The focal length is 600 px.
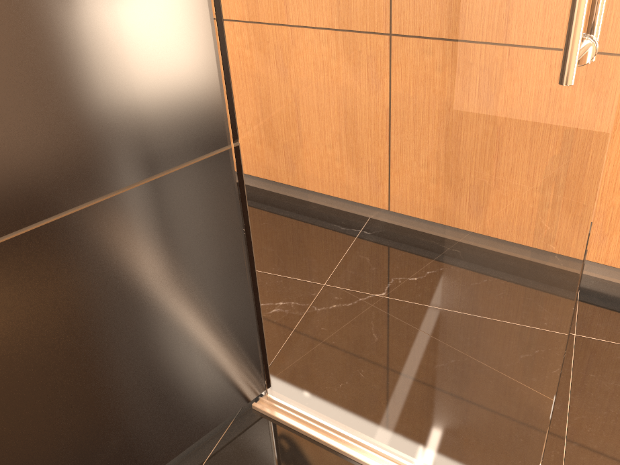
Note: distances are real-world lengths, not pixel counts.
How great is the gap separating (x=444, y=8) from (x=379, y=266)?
0.61 meters

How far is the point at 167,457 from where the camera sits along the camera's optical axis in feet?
5.75

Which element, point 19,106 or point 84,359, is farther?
point 84,359

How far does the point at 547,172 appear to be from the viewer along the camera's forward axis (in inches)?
42.6

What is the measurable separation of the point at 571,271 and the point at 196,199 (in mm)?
887

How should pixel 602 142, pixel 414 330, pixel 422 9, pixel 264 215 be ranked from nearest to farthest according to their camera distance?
pixel 602 142
pixel 422 9
pixel 414 330
pixel 264 215

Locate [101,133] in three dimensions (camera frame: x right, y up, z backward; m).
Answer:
(-0.44, 0.21, -1.27)

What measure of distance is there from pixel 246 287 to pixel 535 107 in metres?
1.00

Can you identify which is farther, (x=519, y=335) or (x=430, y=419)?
(x=430, y=419)

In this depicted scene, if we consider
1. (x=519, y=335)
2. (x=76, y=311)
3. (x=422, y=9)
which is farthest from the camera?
(x=76, y=311)

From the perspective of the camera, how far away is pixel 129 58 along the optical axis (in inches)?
49.5

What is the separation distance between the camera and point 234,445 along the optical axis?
187cm

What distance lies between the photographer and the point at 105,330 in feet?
4.74

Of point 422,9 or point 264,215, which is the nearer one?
point 422,9

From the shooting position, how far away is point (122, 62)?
1.25 meters

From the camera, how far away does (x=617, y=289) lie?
241cm

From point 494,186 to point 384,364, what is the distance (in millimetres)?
631

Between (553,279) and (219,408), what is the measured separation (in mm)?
1114

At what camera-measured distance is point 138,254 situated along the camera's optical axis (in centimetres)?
144

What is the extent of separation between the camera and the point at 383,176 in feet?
4.25

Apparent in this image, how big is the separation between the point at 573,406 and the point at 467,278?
93cm

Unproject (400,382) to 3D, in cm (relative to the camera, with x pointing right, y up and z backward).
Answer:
(24, -40, -158)

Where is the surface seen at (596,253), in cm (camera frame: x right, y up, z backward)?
(115, -8, -239)
